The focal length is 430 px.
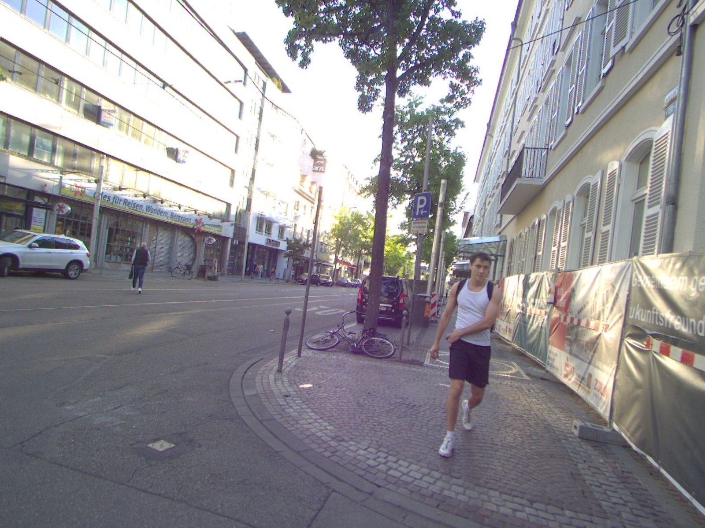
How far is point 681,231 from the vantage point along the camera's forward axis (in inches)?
205

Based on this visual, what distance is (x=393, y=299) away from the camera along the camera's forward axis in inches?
599

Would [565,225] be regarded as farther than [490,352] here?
Yes

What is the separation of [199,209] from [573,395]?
33657mm

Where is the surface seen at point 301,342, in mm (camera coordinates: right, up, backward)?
(-1134, -1666, -9453)

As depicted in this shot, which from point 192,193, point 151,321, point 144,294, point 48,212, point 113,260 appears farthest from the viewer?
point 192,193

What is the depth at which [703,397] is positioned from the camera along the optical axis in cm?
320

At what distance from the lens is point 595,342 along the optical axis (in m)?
5.87

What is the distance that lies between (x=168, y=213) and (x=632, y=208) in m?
30.3

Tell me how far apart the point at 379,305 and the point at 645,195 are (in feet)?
16.6

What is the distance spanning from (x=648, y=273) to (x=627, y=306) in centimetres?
71

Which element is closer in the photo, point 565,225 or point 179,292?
point 565,225

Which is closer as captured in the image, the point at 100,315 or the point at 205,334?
the point at 205,334

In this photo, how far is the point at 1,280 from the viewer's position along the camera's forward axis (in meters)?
14.0

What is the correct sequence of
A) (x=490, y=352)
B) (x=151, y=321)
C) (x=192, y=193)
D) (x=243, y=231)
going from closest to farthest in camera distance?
(x=490, y=352) → (x=151, y=321) → (x=192, y=193) → (x=243, y=231)

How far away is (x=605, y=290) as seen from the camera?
5.72 meters

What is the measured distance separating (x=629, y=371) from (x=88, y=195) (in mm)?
27208

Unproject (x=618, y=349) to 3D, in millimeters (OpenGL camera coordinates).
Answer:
(2995, -927, -5002)

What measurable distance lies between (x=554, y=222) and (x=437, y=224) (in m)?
6.12

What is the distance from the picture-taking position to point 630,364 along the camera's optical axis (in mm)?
4524

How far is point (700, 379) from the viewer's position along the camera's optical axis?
3.30 meters

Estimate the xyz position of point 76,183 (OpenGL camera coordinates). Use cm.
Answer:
(-1523, 429, -2348)

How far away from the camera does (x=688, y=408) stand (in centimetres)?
339
